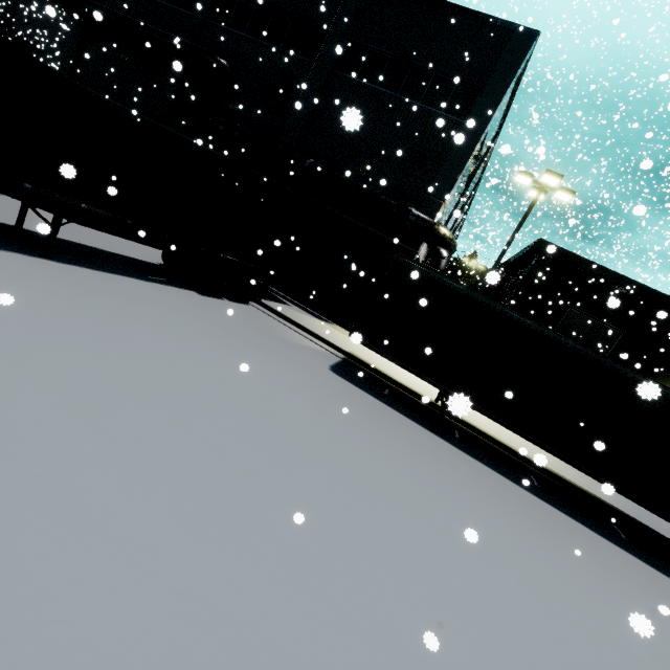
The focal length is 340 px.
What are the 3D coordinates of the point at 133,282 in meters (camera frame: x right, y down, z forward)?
(-5.37, -1.41, 8.93)

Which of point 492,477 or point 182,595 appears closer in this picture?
point 182,595

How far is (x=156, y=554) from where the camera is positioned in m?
2.90

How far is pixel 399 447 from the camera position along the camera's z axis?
7.51 m

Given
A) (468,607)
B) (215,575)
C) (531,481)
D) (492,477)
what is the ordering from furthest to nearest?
(531,481)
(492,477)
(468,607)
(215,575)

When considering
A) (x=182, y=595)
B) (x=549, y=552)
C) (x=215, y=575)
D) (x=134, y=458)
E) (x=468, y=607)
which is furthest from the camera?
(x=549, y=552)

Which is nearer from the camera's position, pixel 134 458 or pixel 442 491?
pixel 134 458

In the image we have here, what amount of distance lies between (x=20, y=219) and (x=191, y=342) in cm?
574

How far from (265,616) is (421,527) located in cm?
304

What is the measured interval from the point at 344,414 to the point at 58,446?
17.6 ft

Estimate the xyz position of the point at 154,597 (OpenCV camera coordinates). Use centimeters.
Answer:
(-140, 204, 260)

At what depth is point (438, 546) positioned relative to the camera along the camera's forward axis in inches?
193

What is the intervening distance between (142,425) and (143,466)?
2.35 ft

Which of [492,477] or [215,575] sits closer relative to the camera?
[215,575]

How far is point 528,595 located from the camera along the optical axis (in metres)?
4.91

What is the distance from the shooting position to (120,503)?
3.17 meters

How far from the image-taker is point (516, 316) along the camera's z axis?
884 cm

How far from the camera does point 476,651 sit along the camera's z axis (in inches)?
141

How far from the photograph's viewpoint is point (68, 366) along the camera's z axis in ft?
15.0

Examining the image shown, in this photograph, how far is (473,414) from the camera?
13414mm

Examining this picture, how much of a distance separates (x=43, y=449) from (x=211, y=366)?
11.3ft

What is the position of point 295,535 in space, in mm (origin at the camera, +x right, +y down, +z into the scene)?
(-447, 2283, 3814)

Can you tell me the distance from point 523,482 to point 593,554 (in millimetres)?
3483
